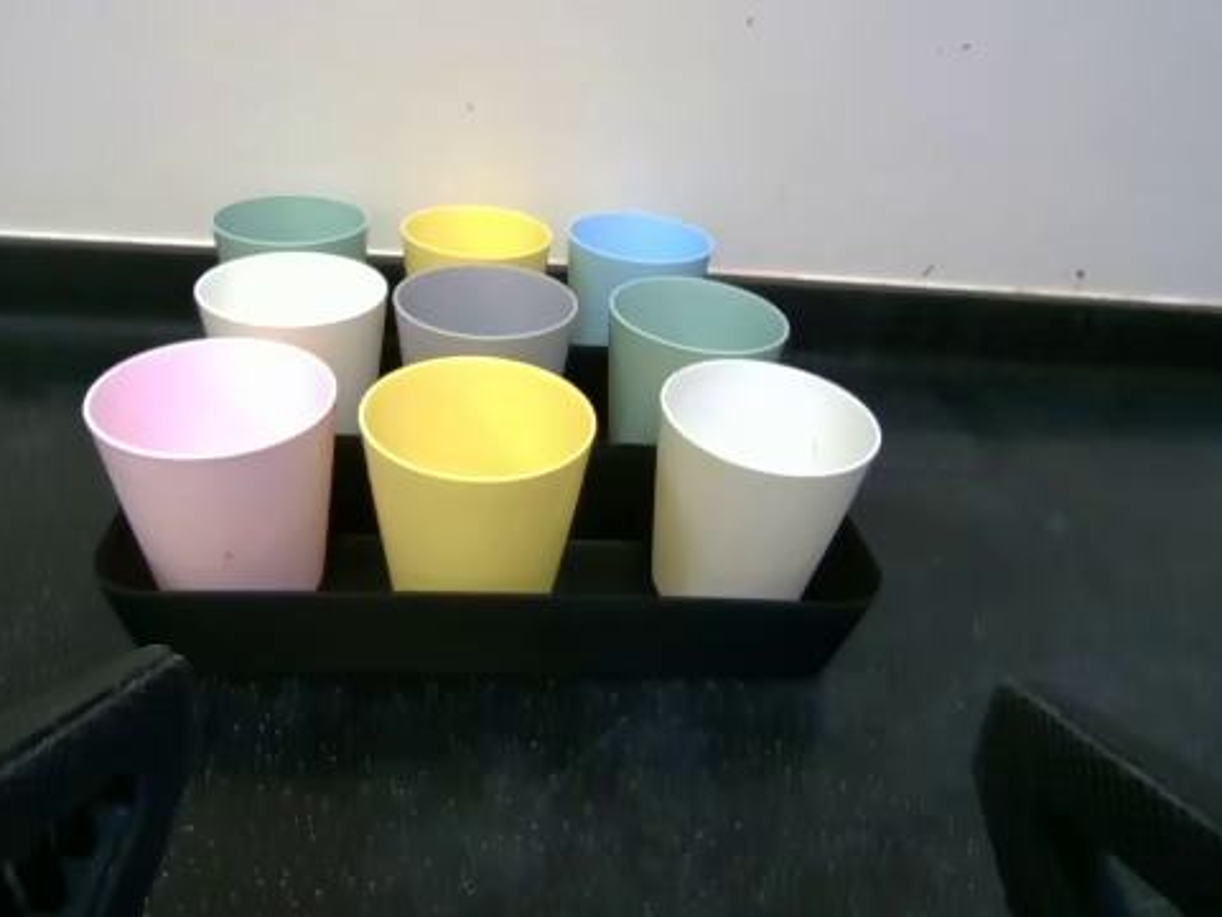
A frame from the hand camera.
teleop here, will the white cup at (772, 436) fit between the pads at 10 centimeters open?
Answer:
Yes.
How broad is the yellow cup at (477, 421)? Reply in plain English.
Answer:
About 6.4 centimeters.
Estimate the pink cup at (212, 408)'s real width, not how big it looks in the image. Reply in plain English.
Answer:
Best guess: 6.3 centimeters.
